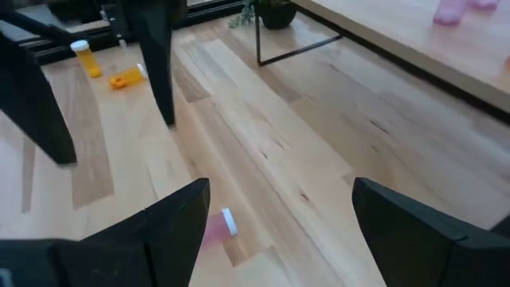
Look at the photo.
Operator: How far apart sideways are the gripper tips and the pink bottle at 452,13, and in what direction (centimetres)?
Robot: right by 16.5 centimetres
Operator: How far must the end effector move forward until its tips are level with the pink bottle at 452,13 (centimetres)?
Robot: 16.3 centimetres
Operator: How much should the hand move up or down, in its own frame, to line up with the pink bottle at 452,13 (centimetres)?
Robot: up by 8.7 centimetres
